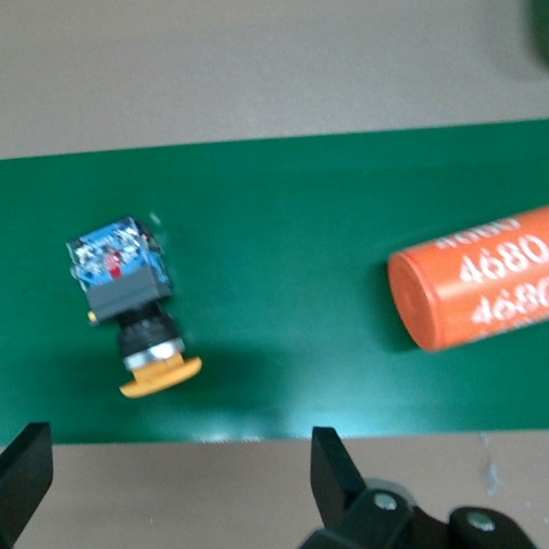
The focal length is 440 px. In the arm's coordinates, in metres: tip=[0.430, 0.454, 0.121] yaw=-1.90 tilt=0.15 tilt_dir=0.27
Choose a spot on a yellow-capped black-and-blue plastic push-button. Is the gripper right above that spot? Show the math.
Yellow-capped black-and-blue plastic push-button: at (129, 300)
Where the gripper would land: (200, 398)
Error right in the picture: about -0.030 m
Error up in the picture: about 0.050 m
Picture right, in the arm's axes = (cos(yaw), sin(yaw)) = (cos(-1.90), sin(-1.90)) = (-0.323, -0.946)
Picture up, in the arm's axes = (-sin(yaw), cos(yaw)) = (0.946, -0.323)
Move = error right * picture right + error up * picture up = -0.030 * (-0.323, -0.946) + 0.050 * (0.946, -0.323) = (0.057, 0.012) m
Target = tip + move = (0.430, 0.454) + (0.057, 0.012) = (0.487, 0.466) m
Length of the move = sqrt(0.057^2 + 0.012^2) = 0.058 m
Lined up (within 0.02 m)? 0.058 >= 0.02, so no
